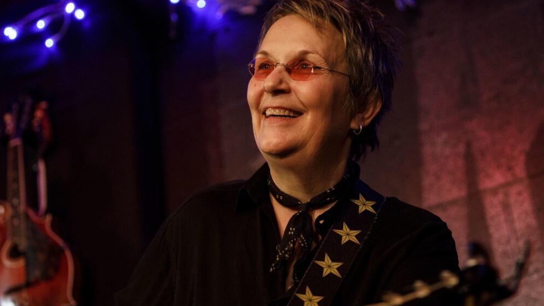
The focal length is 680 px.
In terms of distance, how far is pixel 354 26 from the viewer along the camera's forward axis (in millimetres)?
2329

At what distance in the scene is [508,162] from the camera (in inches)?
122

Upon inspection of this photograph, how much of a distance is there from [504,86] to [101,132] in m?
2.32

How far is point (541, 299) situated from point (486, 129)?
0.81m

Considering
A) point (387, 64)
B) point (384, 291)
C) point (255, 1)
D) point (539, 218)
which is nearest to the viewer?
point (384, 291)

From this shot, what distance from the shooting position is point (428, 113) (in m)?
3.37

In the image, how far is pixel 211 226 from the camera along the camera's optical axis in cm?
225

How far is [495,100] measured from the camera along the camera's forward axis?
3.19 m

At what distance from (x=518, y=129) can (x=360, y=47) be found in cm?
116

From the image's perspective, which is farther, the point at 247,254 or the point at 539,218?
the point at 539,218

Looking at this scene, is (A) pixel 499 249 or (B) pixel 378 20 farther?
(A) pixel 499 249

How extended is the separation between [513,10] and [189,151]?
198cm

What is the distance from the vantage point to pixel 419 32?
3.47 m

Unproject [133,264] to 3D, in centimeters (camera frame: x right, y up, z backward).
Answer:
(-78, -63, -386)

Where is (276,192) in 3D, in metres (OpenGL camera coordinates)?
(0.01, -0.13, -2.25)

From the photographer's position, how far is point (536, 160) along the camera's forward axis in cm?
304

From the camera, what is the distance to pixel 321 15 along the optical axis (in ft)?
7.51

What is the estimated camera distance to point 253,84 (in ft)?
7.38

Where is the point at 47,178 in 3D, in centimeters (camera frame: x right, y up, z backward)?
(-138, -16, -421)

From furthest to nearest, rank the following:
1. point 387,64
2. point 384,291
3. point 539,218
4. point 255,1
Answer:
point 255,1
point 539,218
point 387,64
point 384,291

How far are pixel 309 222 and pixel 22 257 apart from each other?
2.21 meters

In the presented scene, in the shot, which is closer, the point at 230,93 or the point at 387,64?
the point at 387,64

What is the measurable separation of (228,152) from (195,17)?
888mm
